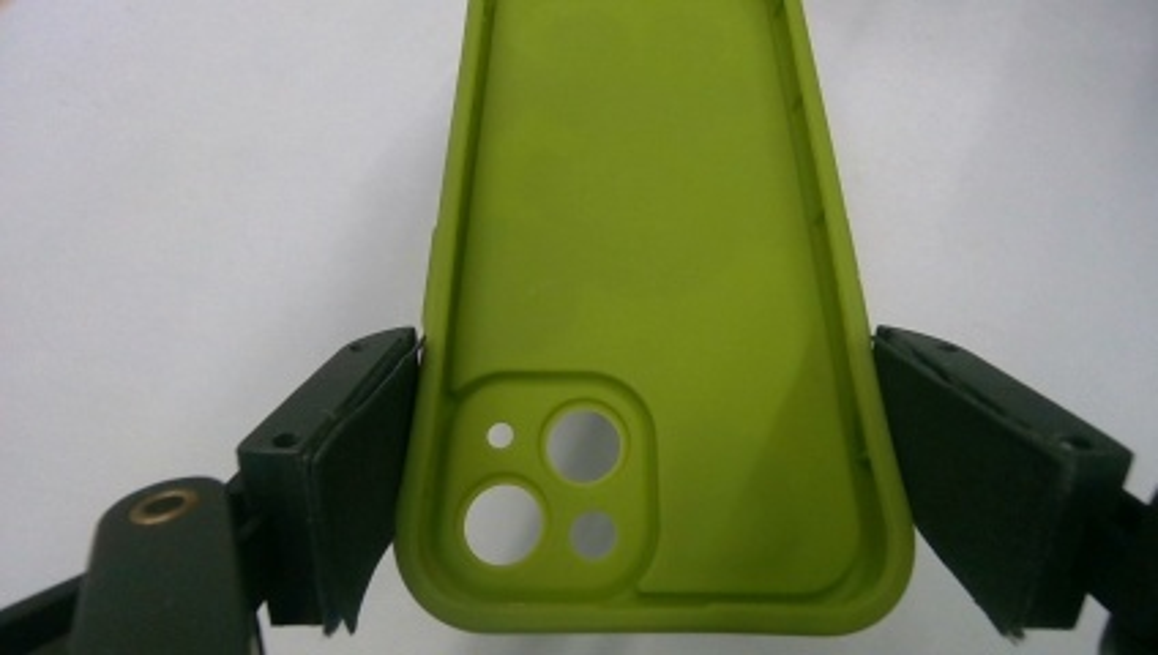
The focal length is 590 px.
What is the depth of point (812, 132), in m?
0.10
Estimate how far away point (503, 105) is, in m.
0.12
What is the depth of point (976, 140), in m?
0.20
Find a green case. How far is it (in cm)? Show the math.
Position in the image: (645, 304)
Opposite edges: (424, 316), (864, 316)
Size in pixels = 864 - 424 = 440 px
Physical size ≈ 6.7 cm
Depth = focal length * physical size / size in pixels = 590 * 6.7 / 440 = 9.0 cm
